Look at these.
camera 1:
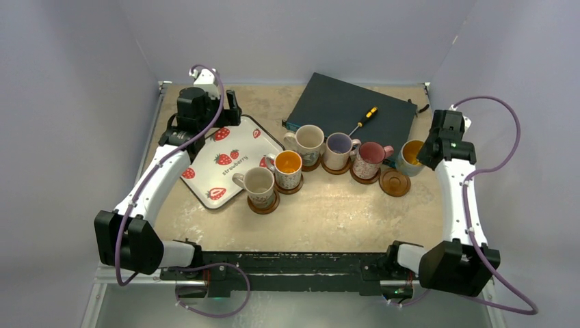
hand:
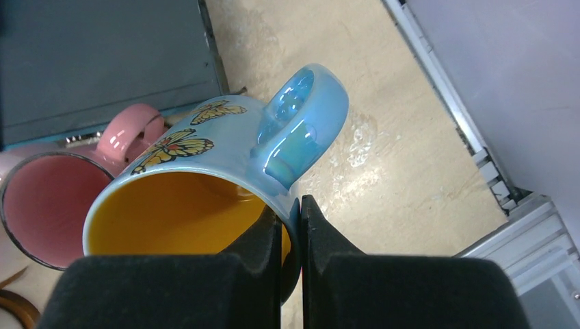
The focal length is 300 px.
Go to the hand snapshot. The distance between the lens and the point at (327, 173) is 332 millimetres.
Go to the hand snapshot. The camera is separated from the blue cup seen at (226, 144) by 117 millimetres.
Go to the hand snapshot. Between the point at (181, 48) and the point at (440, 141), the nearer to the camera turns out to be the point at (181, 48).
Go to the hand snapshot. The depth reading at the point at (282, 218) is 107 millimetres.
